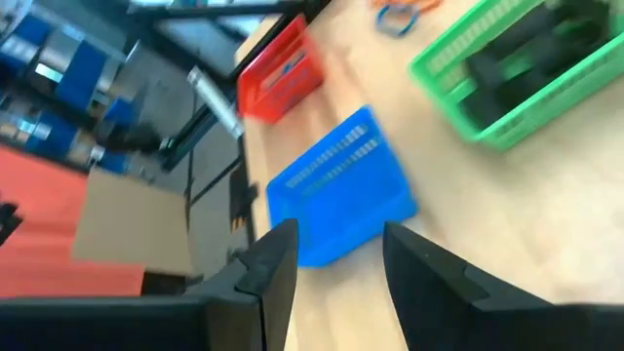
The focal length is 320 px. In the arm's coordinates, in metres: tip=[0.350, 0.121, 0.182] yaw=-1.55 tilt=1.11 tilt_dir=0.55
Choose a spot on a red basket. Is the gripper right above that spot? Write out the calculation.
Red basket: pixel (285, 89)
Where the gripper would land: (513, 296)
Error right in the picture ≈ -0.205 m
Error up in the picture ≈ 0.309 m
Picture right, in the arm's axes = (cos(yaw), sin(yaw)) = (cos(-1.55), sin(-1.55)) = (0.021, -1.000)
Picture up, in the arm's axes = (-sin(yaw), cos(yaw)) = (1.000, 0.021)
Move = error right · picture right + error up · picture up = -0.205 · (0.021, -1.000) + 0.309 · (1.000, 0.021) = (0.305, 0.211) m
Target = tip + move = (0.350, 0.121) + (0.305, 0.211) = (0.655, 0.332) m
Distance to move = √(0.305² + 0.211²) = 0.371 m
Lined up (within 0.02 m)? 0.371 ≥ 0.02, so no
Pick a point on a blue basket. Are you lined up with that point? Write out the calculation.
Blue basket: pixel (341, 190)
Where the gripper would land: (513, 296)
Error right in the picture ≈ -0.141 m
Error up in the picture ≈ 0.132 m
Picture right, in the arm's axes = (cos(yaw), sin(yaw)) = (cos(-1.55), sin(-1.55)) = (0.021, -1.000)
Picture up, in the arm's axes = (-sin(yaw), cos(yaw)) = (1.000, 0.021)
Move = error right · picture right + error up · picture up = -0.141 · (0.021, -1.000) + 0.132 · (1.000, 0.021) = (0.129, 0.144) m
Target = tip + move = (0.350, 0.121) + (0.129, 0.144) = (0.479, 0.265) m
Distance to move = √(0.129² + 0.144²) = 0.193 m
Lined up (within 0.02 m)? 0.193 ≥ 0.02, so no
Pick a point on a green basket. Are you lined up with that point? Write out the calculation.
Green basket: pixel (436, 67)
Where the gripper would land: (513, 296)
Error right in the picture ≈ 0.002 m
Error up in the picture ≈ 0.201 m
Picture right, in the arm's axes = (cos(yaw), sin(yaw)) = (cos(-1.55), sin(-1.55)) = (0.021, -1.000)
Picture up, in the arm's axes = (-sin(yaw), cos(yaw)) = (1.000, 0.021)
Move = error right · picture right + error up · picture up = 0.002 · (0.021, -1.000) + 0.201 · (1.000, 0.021) = (0.201, 0.002) m
Target = tip + move = (0.350, 0.121) + (0.201, 0.002) = (0.551, 0.123) m
Distance to move = √(0.201² + 0.002²) = 0.201 m
Lined up (within 0.02 m)? 0.201 ≥ 0.02, so no
